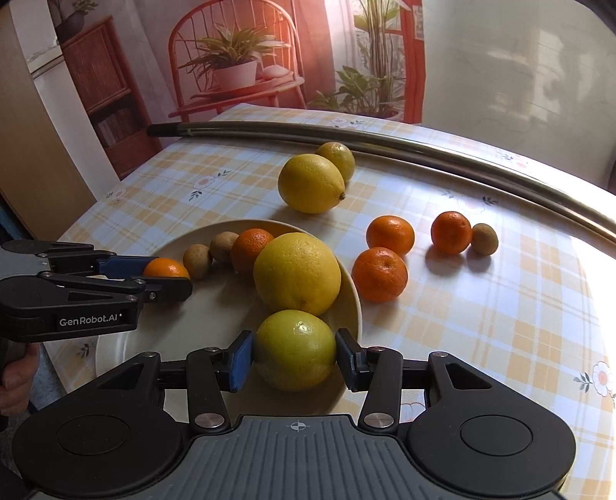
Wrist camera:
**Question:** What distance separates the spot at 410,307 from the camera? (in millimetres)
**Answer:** 195 millimetres

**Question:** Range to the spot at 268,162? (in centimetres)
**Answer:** 36 centimetres

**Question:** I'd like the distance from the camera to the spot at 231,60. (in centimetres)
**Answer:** 71 centimetres

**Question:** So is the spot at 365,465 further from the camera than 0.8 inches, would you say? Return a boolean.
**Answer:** true

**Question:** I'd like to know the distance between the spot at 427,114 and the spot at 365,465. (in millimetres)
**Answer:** 1374 millimetres

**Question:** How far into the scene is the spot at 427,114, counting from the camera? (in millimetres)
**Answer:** 1051 millimetres

